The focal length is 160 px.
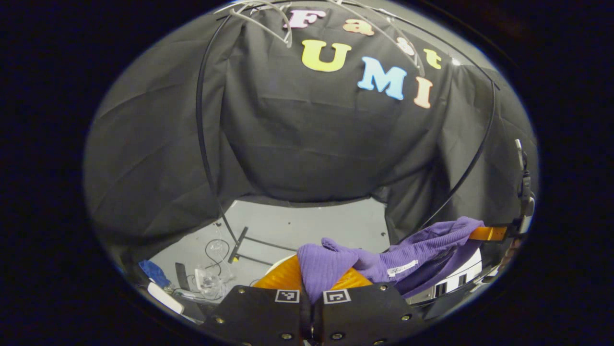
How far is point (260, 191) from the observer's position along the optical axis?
1349mm

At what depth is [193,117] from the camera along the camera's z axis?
0.700 m

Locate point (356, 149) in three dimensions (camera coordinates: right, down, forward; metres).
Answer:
(0.343, -0.210, 1.033)

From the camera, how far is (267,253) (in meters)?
0.930

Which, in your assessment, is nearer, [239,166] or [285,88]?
[285,88]

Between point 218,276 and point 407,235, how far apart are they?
1510 millimetres

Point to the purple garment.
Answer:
(412,250)

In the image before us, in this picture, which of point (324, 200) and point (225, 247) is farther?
point (324, 200)

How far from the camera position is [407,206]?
1.195 m

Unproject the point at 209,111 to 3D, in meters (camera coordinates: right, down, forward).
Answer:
(-0.661, -0.487, 0.793)

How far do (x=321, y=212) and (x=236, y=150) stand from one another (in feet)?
3.014

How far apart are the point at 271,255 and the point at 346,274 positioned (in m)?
1.040

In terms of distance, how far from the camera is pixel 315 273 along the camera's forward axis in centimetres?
8.7

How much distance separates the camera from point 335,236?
1111 mm

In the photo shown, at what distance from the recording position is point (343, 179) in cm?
121.8

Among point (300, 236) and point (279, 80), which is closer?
point (279, 80)

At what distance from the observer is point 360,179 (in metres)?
1.214

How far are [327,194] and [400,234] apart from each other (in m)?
0.807
